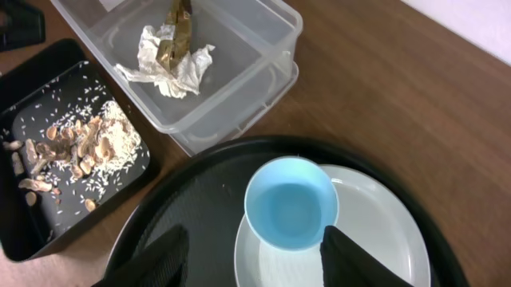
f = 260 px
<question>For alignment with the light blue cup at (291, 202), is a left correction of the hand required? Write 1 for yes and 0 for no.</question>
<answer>0</answer>
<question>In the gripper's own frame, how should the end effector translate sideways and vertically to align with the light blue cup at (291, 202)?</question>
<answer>It's 36 millimeters right and 85 millimeters down.</answer>
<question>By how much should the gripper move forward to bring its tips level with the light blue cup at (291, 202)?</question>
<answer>Still 132 millimeters.</answer>
